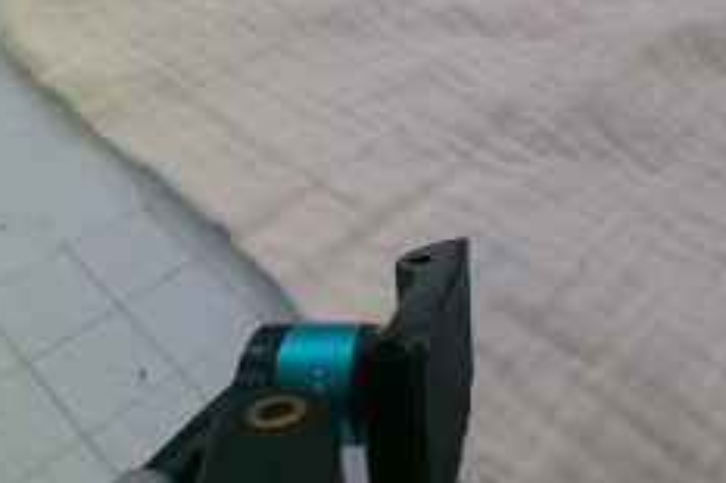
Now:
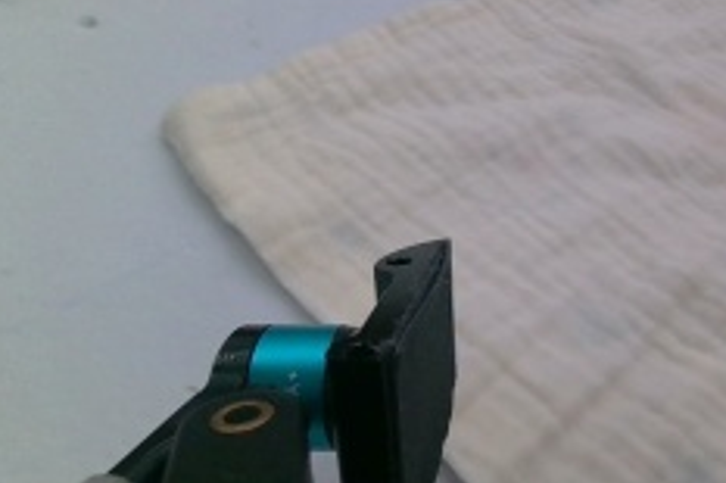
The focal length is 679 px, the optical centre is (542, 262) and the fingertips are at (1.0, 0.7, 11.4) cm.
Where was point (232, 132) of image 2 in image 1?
[55, 15]
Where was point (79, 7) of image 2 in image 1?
out of view
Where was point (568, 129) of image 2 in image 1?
[400, 0]
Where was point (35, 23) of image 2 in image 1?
out of view
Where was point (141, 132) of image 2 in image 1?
out of view
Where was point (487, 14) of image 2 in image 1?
out of view
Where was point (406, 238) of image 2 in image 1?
[230, 91]
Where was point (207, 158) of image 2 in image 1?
[25, 34]
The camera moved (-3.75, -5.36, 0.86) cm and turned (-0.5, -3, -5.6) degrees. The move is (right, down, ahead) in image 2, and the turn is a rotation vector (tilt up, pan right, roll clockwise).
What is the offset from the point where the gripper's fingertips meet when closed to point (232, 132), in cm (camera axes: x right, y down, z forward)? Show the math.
In image 1: (55, 15)
Lens distortion: small
Corrected for the turn = (55, 15) rotated by (0.5, 3, 5.6) degrees = (131, -26)
Parallax in y = -26 - 132 = -158 px
Pixels from centre = -26 - 262 = -288 px
Depth = (focal length · move down - pixels from centre · move ahead) / parallax = (679 · (-5.36) - (-288) · 0.86) / (-158) = (-3639.44 - (-247.68)) / (-158) = -3391.76 / (-158) = 21.5 cm
Right of the camera = (x - centre x) · depth / focal length = (232 - 542) · 21.5 / 679 = -9.8 cm
Down from the camera = (y - centre y) · depth / focal length = (132 - 262) · 21.5 / 679 = -4.1 cm
Offset = (right, down, depth) - fingertips = (-9.8, -4.1, 21.5) - (1.0, 0.7, 11.4) = (-10.8, -4.8, 10.1) cm
If I closed now, would that point be between the fingertips? no
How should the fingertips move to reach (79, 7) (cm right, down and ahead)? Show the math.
In image 1: out of view, so can't triangulate
Depth ≈ 24.2 cm
Right of the camera ≈ -16.7 cm
Down from the camera ≈ -9.2 cm
Offset = (right, down, depth) - fingertips = (-16.7, -9.2, 24.2) - (1.0, 0.7, 11.4) = (-17.7, -9.9, 12.8) cm
If I closed now, would that point be between the fingertips? no
